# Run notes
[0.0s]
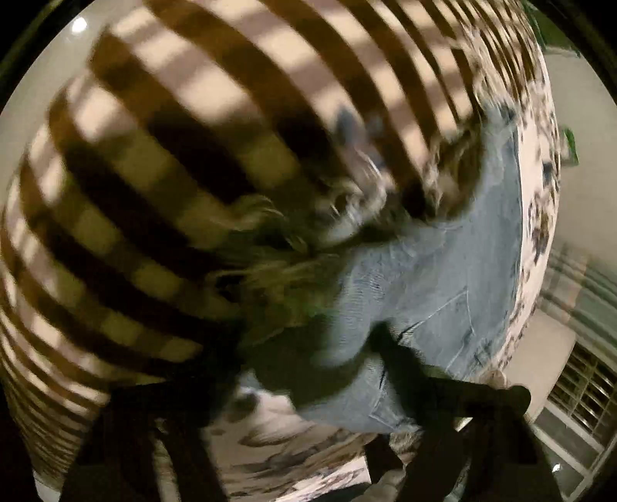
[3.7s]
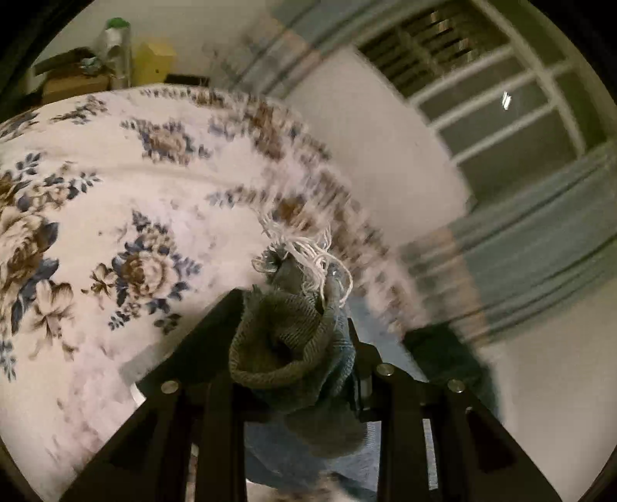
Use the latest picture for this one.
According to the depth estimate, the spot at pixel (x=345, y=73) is 111.0 cm from the camera.
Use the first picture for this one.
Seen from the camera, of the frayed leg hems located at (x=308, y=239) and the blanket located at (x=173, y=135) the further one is the frayed leg hems.
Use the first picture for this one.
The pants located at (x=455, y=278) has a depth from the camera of 13.4 cm.
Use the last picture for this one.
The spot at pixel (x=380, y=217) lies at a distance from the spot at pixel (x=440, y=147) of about 61.0 cm.
